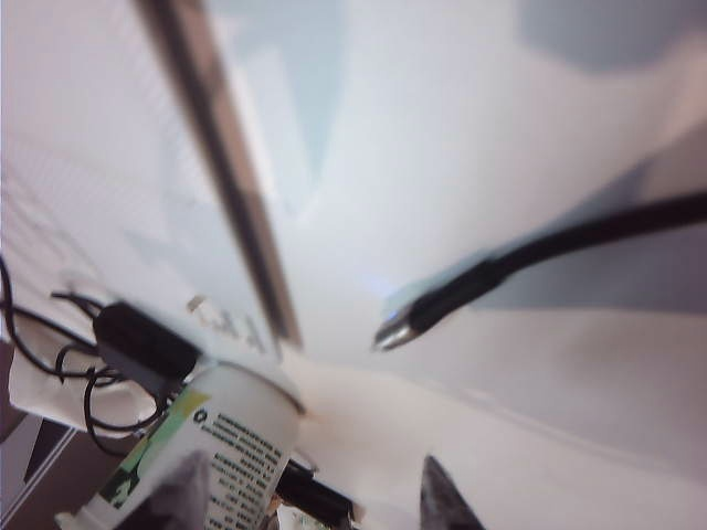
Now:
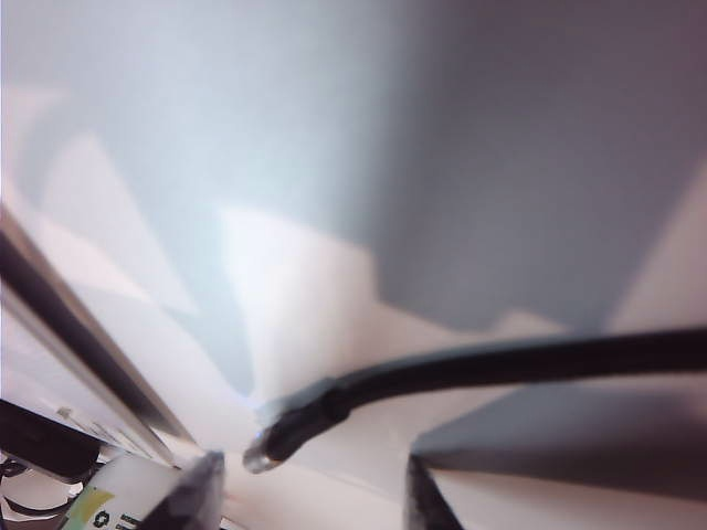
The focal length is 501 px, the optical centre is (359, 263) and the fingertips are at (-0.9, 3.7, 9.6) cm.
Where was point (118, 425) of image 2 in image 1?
[249, 312]
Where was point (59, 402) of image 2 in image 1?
[197, 288]
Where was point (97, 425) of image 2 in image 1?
[224, 316]
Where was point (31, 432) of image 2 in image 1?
[138, 335]
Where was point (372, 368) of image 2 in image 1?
[531, 233]
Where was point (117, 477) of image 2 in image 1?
[214, 382]
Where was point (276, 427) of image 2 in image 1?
[419, 302]
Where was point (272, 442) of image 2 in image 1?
[414, 314]
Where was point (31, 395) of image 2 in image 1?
[171, 283]
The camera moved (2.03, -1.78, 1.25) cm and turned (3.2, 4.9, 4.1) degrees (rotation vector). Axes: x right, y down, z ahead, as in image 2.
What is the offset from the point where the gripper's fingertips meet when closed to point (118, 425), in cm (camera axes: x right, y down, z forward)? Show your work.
In image 1: (249, 312)
Lens distortion: small
Corrected for the turn = (249, 312) rotated by (-3.2, -4.9, -4.1) degrees = (207, 351)
Disparity in x = 207 - 118 = 89 px
Pixels from centre = 207 - 359 = -152 px
Depth = (focal length * move right - pixels from centre * move ahead) / disparity = (501 * 2.03 - (-152) * 1.25) / 89 = (1017.03 - (-190)) / 89 = 1207.03 / 89 = 13.6 cm
Right of the camera = (x - centre x) * depth / focal length = (118 - 359) * 13.6 / 501 = -6.5 cm
Down from the camera = (y - centre y) * depth / focal length = (425 - 263) * 13.6 / 501 = 4.4 cm
Offset = (right, down, depth) - fingertips = (-6.5, 4.4, 13.6) - (-0.9, 3.7, 9.6) = (-5.6, 0.7, 4.0) cm
Between the fingers? no
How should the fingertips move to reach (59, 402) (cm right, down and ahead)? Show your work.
In image 1: (197, 288)
Lens distortion: small
Corrected for the turn = (197, 288) rotated by (-3.2, -4.9, -4.1) degrees = (151, 331)
Disparity in x = 151 - 59 = 92 px
Pixels from centre = 151 - 359 = -208 px
Depth = (focal length * move right - pixels from centre * move ahead) / disparity = (501 * 2.03 - (-208) * 1.25) / 92 = (1017.03 - (-260)) / 92 = 1277.03 / 92 = 13.9 cm
Right of the camera = (x - centre x) * depth / focal length = (59 - 359) * 13.9 / 501 = -8.3 cm
Down from the camera = (y - centre y) * depth / focal length = (402 - 263) * 13.9 / 501 = 3.9 cm
Offset = (right, down, depth) - fingertips = (-8.3, 3.9, 13.9) - (-0.9, 3.7, 9.6) = (-7.4, 0.2, 4.3) cm
Between the fingers? no
